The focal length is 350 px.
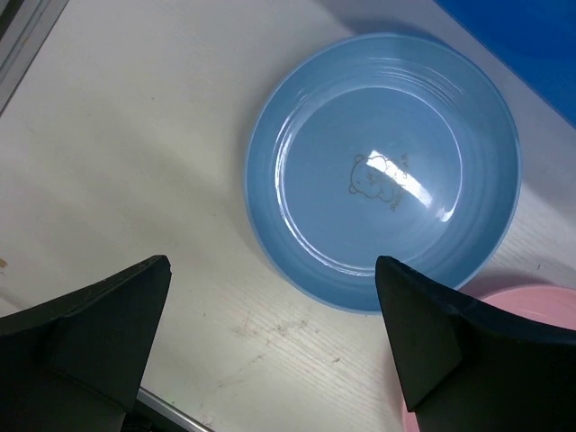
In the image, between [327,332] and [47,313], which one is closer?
[47,313]

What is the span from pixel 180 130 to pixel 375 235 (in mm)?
170

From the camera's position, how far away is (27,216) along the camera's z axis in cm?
26.8

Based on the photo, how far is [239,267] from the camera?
0.277 meters

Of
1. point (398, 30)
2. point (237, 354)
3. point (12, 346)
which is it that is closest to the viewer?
point (12, 346)

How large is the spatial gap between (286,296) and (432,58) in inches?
8.34

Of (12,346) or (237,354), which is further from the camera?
(237,354)

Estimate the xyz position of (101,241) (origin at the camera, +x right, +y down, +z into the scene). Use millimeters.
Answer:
(-147, 16, 271)

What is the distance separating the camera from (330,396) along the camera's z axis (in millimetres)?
294

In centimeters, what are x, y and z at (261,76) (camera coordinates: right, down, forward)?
(-2.2, -10.7, 26.0)

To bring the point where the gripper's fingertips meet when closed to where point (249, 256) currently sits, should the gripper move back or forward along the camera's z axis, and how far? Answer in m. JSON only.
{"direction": "forward", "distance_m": 0.127}

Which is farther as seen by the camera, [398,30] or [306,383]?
[306,383]

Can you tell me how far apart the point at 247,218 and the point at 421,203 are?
0.136 metres

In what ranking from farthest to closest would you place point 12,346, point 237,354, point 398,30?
point 237,354 → point 398,30 → point 12,346

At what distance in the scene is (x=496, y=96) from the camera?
10.28 inches

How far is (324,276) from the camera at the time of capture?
277mm

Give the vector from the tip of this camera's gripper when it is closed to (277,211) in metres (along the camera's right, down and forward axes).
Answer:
(-0.004, -0.024, 0.123)

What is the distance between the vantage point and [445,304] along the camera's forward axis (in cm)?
9.0

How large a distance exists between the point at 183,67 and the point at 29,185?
5.83 inches

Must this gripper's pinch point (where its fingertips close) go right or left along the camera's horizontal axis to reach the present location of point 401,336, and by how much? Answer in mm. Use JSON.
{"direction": "right", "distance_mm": 43}

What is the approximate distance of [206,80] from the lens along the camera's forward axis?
259 millimetres

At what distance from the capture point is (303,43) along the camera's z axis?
0.259m

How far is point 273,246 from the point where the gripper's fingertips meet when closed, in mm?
119

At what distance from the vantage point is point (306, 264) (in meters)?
0.277

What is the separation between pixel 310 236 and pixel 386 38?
15.4cm

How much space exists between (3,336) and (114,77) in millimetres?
246

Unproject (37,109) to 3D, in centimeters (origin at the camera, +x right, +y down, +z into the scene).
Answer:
(-18.8, -8.3, 25.9)
